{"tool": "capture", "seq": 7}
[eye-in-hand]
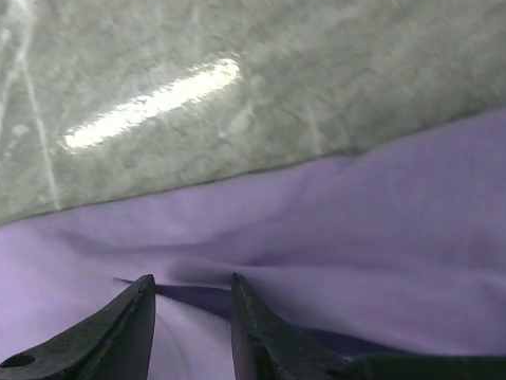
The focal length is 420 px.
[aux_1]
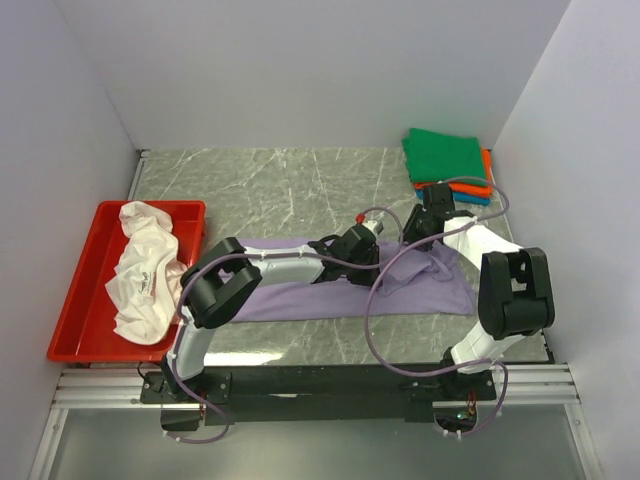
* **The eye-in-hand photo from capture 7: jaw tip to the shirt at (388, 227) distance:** 7.1 centimeters.
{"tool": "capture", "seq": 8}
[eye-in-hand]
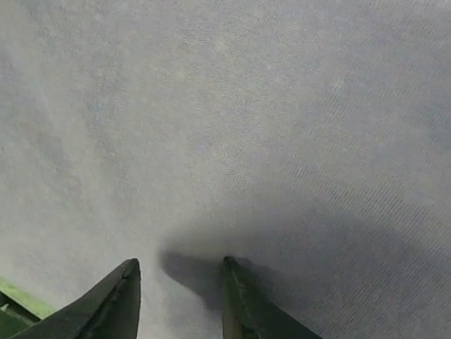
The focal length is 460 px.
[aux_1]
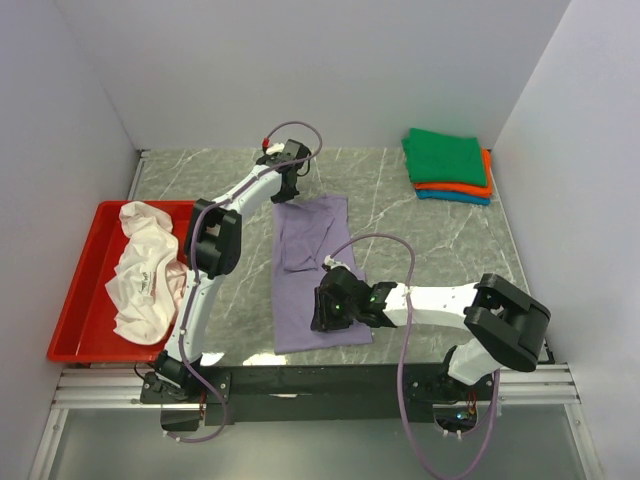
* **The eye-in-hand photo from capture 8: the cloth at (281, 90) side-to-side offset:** 2.8 centimeters right.
